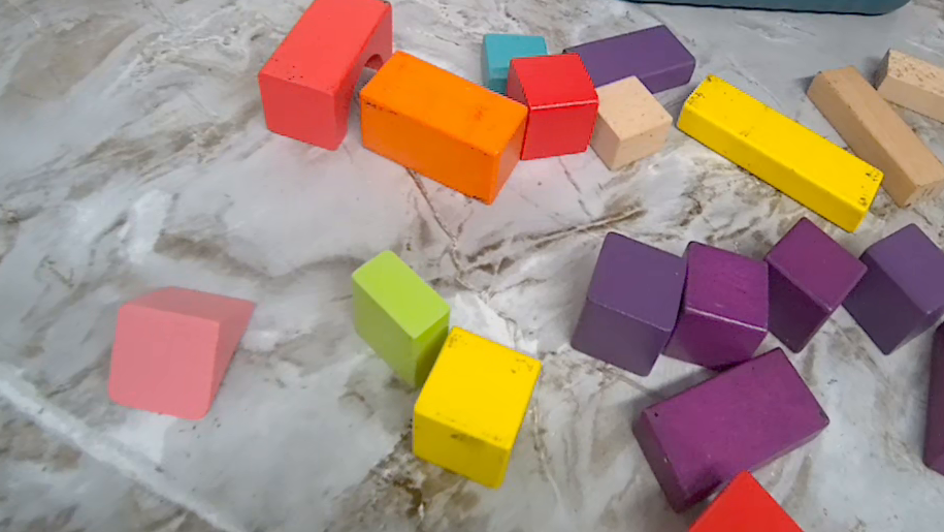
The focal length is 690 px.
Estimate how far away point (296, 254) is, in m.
0.247
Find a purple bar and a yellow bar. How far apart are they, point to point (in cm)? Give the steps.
Purple bar: pixel (750, 415), depth ≈ 22.5 cm
Yellow bar: pixel (763, 139), depth ≈ 31.2 cm
Difference across the image ≈ 9.4 cm
Depth difference = 31.2 - 22.5 = 8.7 cm
Total distance = sqrt(difference across the image^2 + depth difference^2) = sqrt(9.4^2 + 8.7^2) = 12.8 cm
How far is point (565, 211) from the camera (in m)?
0.282
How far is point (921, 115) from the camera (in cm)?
36.9
